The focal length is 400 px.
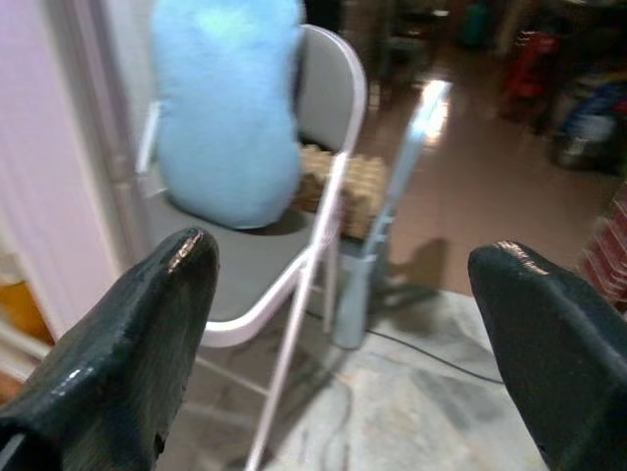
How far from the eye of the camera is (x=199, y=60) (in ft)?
2.291

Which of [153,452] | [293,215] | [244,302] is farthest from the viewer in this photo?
[293,215]

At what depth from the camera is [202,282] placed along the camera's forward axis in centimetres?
9.0

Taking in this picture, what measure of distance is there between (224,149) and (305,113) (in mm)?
158

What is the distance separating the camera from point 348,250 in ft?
3.052

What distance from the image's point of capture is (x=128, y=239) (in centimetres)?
42.6

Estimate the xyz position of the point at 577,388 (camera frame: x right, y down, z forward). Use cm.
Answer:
(4.4, 2.6, 6.5)

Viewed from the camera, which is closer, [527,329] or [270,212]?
[527,329]

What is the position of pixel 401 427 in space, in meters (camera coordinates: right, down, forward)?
(0.204, 0.449, 0.890)

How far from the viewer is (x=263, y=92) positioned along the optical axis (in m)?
0.664

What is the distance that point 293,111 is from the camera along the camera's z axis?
0.700 meters

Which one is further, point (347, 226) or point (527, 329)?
point (347, 226)

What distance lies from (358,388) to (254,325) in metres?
0.495

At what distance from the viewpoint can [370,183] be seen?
0.990 metres

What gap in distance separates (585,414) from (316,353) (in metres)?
1.010

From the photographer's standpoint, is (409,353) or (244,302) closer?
(244,302)

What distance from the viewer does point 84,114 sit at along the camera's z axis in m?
0.339

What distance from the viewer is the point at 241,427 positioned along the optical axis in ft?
2.832

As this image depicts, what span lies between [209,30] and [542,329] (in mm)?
746

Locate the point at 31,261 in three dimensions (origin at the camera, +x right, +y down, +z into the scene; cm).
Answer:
(-26.4, 3.1, 37.2)

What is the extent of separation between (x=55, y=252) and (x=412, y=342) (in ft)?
3.026

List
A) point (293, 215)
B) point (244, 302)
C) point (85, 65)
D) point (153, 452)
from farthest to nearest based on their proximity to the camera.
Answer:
point (293, 215) > point (244, 302) > point (85, 65) > point (153, 452)

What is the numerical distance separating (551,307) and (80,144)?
1.283ft
